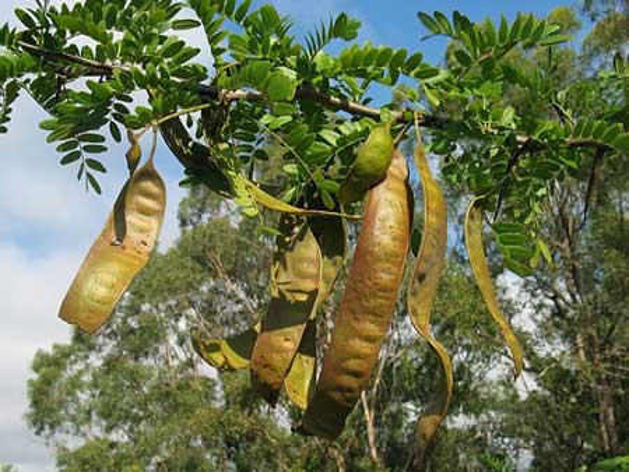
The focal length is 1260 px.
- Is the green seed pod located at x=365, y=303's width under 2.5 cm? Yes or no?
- No.
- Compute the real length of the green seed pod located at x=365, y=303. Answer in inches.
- About 8.2 in.
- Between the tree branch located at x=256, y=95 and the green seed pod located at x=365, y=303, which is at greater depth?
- The tree branch.
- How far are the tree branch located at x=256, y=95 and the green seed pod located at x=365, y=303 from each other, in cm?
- About 25.4 cm.
